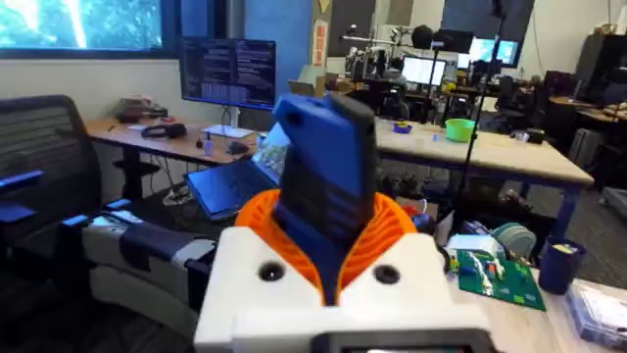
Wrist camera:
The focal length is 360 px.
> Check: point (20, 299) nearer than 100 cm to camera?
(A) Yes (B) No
B
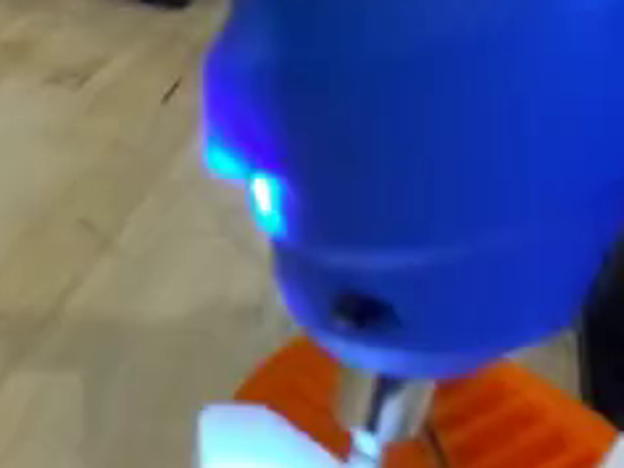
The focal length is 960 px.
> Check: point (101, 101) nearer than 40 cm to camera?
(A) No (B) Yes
A
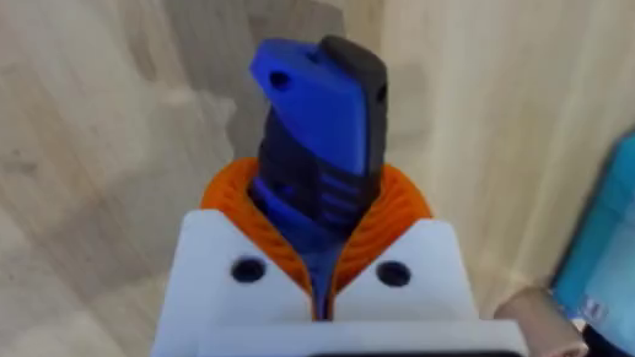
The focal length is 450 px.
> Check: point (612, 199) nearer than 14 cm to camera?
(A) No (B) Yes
A
